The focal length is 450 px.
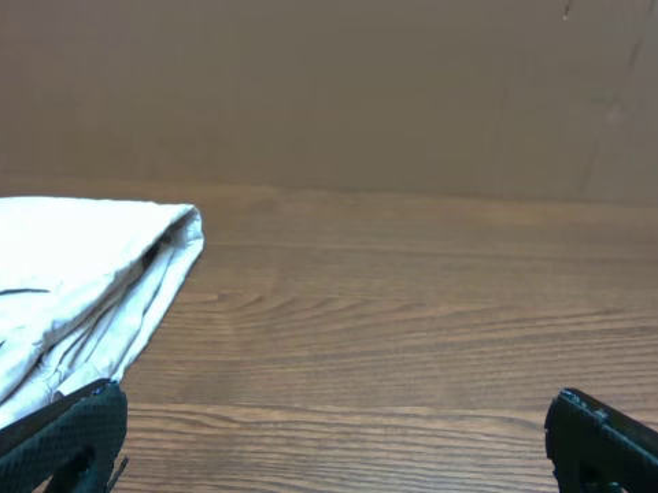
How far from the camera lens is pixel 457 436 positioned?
0.28 m

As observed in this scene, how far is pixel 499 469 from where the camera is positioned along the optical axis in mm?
266

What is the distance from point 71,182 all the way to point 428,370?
1.713ft

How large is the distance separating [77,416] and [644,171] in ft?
2.37

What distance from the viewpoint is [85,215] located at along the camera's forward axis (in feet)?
1.41

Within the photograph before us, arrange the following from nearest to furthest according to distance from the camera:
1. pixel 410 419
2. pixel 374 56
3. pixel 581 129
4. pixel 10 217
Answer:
pixel 410 419, pixel 10 217, pixel 374 56, pixel 581 129

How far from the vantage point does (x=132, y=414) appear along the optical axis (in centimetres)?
28.8

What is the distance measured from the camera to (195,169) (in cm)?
60.3

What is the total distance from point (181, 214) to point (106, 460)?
0.36 metres

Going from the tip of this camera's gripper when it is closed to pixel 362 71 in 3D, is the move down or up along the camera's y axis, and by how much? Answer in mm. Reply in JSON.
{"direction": "up", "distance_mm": 243}

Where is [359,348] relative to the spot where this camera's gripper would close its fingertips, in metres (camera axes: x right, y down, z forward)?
(0.023, 0.047, 0.257)

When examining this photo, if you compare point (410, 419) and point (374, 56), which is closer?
point (410, 419)

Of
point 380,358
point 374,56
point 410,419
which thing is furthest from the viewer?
point 374,56

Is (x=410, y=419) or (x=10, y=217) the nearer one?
(x=410, y=419)

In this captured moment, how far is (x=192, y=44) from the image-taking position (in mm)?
517

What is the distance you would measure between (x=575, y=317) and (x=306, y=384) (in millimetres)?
256

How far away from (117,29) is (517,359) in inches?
21.24

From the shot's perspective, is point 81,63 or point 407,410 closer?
point 407,410

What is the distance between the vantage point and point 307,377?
32.2 centimetres

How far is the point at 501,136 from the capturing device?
574 mm

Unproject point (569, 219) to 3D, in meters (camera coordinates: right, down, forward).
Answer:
(0.318, -0.035, 0.577)

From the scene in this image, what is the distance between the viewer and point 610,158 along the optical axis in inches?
23.15

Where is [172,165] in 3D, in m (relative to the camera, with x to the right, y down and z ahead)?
(-0.209, -0.109, 0.601)

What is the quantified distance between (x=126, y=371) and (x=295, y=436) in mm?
132

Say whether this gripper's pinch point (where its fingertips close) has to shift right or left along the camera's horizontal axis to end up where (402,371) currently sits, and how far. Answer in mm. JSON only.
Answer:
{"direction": "right", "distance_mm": 54}

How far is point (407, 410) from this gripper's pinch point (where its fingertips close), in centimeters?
22.6

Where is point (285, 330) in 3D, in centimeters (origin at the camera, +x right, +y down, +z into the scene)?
(-3.5, 6.9, 36.6)
